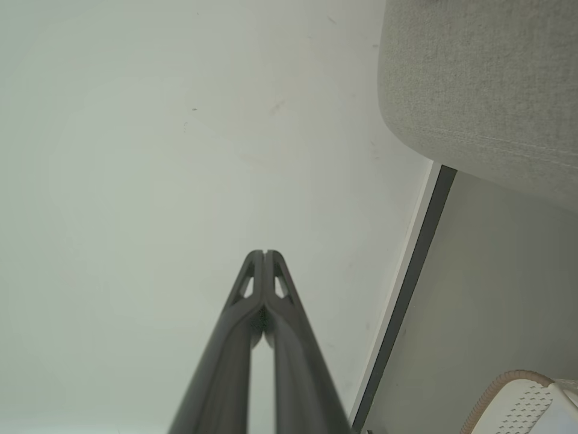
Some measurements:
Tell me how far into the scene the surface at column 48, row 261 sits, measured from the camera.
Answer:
The surface at column 48, row 261 sits about 0.657 metres away.
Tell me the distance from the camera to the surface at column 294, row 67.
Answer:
Its depth is about 0.594 metres.
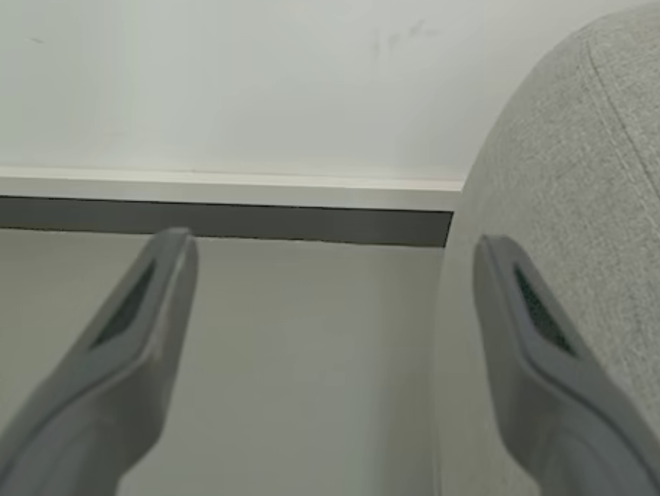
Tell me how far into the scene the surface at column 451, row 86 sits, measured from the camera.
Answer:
The surface at column 451, row 86 sits about 0.567 metres away.
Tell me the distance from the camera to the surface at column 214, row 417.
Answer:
Its depth is about 0.535 metres.
